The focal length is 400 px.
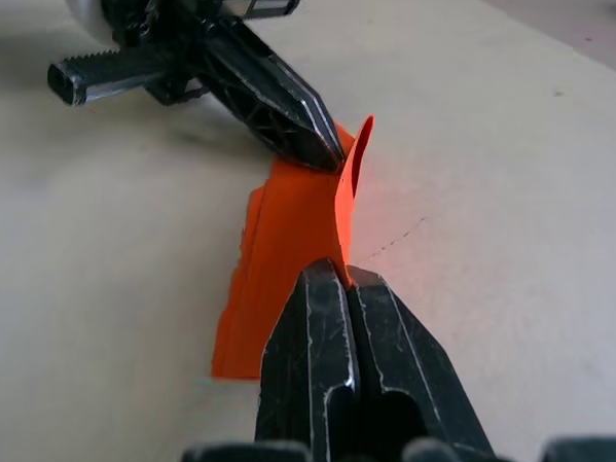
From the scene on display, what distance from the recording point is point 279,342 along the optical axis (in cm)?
6.9

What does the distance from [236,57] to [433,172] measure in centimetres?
9.7

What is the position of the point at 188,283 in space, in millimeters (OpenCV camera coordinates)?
(-38, 17, 126)

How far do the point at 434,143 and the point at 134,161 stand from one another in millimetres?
135

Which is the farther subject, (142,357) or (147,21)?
(147,21)

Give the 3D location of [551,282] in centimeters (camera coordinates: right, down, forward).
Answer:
(9.0, 1.9, 14.6)

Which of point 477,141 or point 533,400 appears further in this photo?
point 477,141

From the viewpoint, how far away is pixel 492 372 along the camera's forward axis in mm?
123

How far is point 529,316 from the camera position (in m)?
0.137

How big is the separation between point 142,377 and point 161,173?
0.080 metres

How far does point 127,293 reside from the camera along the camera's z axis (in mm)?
120

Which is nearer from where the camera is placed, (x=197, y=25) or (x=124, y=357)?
(x=124, y=357)

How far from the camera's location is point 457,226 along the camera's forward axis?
6.31 inches

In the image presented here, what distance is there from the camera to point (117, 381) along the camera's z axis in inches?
4.13

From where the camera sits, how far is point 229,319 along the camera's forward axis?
12.0cm

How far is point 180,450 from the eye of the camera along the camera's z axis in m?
0.098

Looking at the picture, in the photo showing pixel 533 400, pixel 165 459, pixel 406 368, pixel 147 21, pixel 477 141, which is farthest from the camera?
pixel 477 141

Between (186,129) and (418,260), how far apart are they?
11.4 centimetres

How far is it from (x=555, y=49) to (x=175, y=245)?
0.279 meters

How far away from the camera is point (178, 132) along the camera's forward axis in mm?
174

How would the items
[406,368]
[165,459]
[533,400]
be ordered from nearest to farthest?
[406,368] → [165,459] → [533,400]

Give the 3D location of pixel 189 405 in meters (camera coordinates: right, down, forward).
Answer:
(-0.031, 0.045, 0.103)

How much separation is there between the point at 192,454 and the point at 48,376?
0.262 ft
